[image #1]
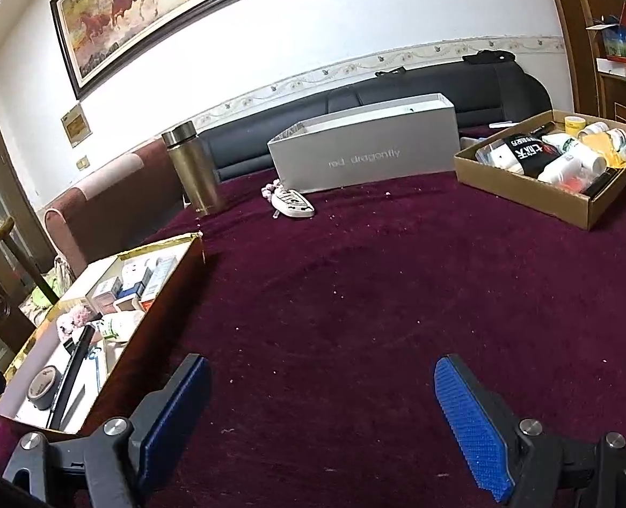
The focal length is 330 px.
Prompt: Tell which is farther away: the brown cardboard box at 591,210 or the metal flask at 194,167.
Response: metal flask

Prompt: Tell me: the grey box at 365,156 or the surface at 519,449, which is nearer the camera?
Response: surface at 519,449

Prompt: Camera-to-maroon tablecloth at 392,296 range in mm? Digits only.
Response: 268

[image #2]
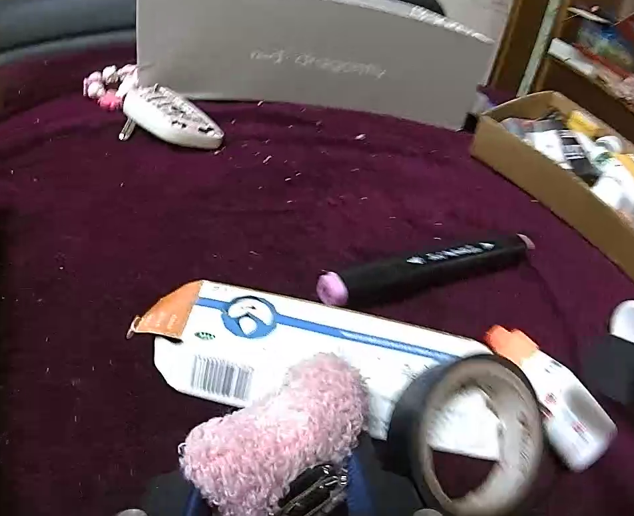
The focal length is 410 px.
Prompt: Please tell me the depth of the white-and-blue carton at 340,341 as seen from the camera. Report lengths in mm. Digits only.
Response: 137

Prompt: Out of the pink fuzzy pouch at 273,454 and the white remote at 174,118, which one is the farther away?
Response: white remote

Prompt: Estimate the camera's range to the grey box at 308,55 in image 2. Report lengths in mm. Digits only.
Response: 296

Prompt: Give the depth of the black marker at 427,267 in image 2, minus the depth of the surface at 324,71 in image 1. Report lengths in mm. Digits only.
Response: -1345

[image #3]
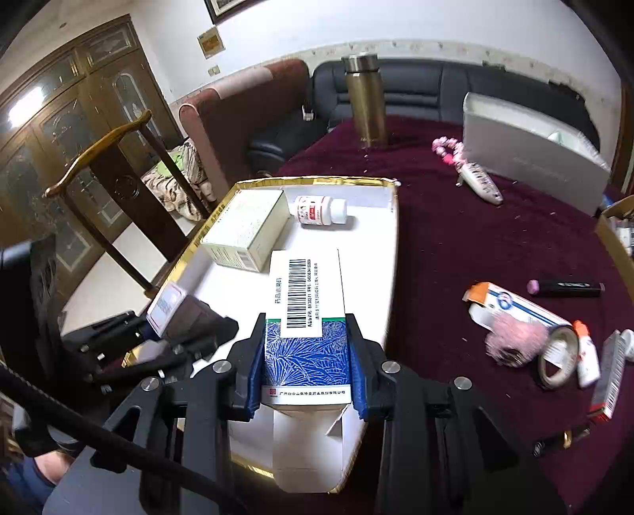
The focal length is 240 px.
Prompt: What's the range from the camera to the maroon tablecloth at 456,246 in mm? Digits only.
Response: 238

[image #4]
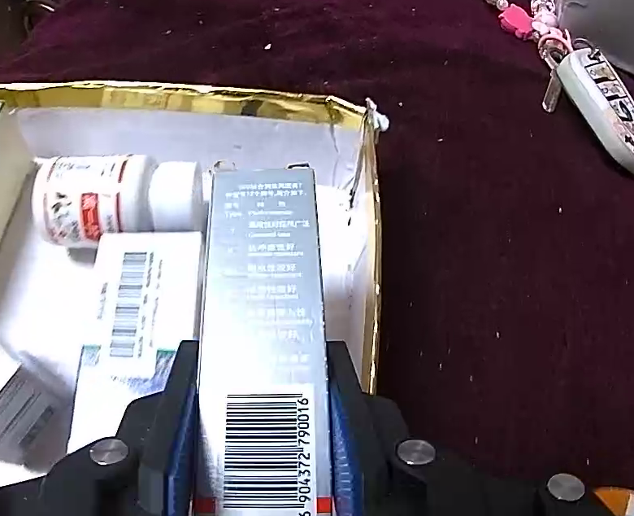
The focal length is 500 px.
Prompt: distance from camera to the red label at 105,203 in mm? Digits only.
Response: 158

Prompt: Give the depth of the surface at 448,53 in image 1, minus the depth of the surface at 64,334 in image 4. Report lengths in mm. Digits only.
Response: 1165

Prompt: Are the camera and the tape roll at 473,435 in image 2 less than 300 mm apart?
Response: yes

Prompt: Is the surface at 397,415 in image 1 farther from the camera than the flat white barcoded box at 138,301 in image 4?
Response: yes

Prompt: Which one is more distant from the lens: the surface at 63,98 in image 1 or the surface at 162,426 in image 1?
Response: surface at 63,98 in image 1

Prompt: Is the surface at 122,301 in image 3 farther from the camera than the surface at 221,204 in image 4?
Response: yes

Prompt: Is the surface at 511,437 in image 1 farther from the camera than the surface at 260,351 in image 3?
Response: no

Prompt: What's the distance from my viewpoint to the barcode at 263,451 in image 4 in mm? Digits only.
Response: 94

